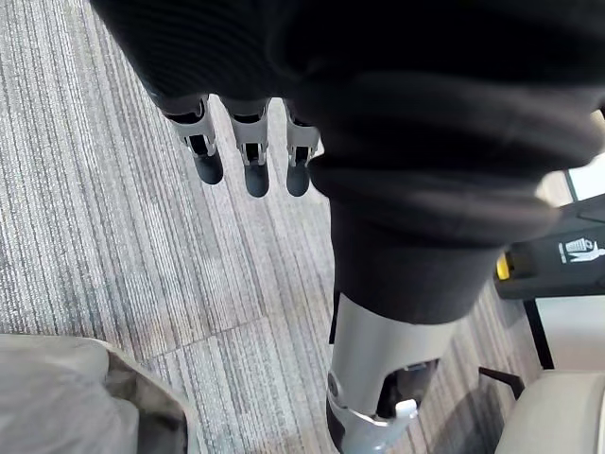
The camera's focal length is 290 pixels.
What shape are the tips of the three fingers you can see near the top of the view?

Rounded, like small ovals

Not the pixel distance, the real one: how far is the dark container @ (567, 259) from the spot at (561, 347) in mm? Just the number.

355

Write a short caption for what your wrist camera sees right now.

A robot's dark-sleeved arm and grey fingers reach over a striped carpet.

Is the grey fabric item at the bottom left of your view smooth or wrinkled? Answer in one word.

Wrinkled

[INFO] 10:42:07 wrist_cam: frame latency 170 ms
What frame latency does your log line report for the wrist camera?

The log line reports a frame latency of 170 ms.

